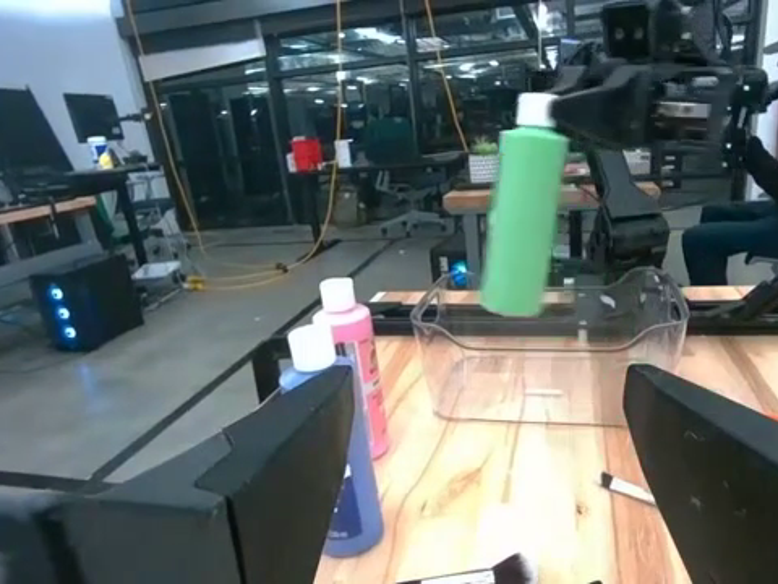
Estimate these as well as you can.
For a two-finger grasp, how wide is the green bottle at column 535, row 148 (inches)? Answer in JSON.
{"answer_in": 1.9}
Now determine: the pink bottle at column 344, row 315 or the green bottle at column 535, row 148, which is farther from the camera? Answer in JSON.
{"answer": "pink bottle"}
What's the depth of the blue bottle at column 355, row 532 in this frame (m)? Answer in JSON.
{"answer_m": 0.360}
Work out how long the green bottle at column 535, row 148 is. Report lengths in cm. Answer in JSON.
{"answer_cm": 16.5}
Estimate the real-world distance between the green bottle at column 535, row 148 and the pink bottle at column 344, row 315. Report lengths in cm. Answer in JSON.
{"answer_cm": 20.1}
